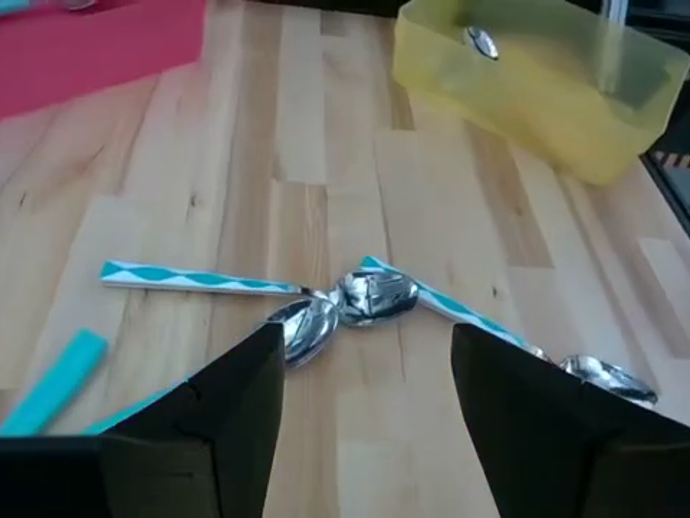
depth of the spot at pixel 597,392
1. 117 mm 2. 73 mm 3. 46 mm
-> 2
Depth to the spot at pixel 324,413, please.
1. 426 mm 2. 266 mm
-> 2
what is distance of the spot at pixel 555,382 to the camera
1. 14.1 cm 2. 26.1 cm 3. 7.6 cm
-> 3
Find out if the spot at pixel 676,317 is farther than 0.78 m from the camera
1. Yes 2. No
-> 2
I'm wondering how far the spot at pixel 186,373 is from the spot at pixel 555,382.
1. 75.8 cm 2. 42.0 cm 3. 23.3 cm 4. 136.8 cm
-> 3
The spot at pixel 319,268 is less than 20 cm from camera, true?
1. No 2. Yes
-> 1
